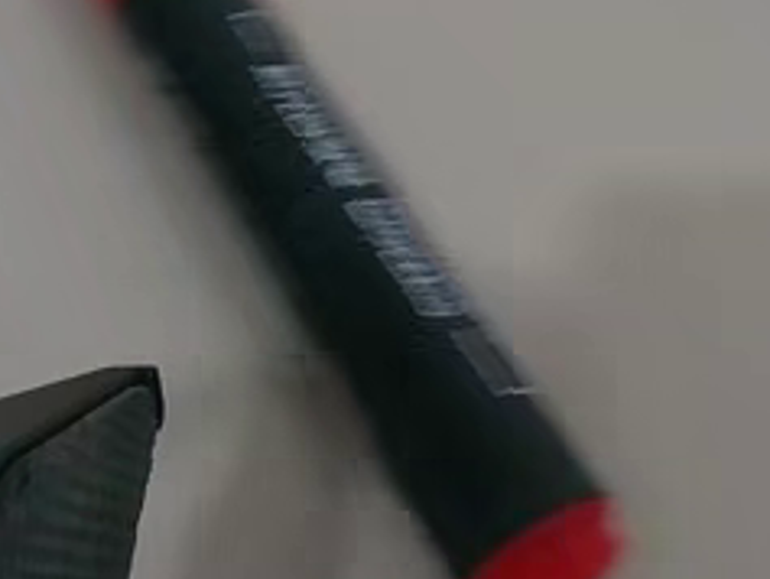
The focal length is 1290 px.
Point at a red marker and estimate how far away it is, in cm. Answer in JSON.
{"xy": [488, 473], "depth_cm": 12.0}
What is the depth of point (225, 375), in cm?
13.6
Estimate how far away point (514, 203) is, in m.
0.148
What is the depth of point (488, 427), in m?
0.123
